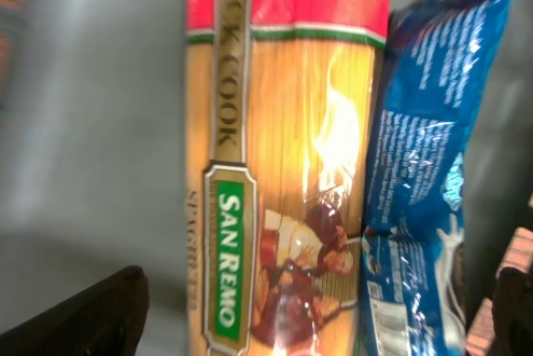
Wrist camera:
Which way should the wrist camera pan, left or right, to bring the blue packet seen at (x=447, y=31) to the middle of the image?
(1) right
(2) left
(1)
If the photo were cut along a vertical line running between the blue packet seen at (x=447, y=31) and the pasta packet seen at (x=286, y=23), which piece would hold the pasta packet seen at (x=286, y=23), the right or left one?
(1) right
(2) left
(2)
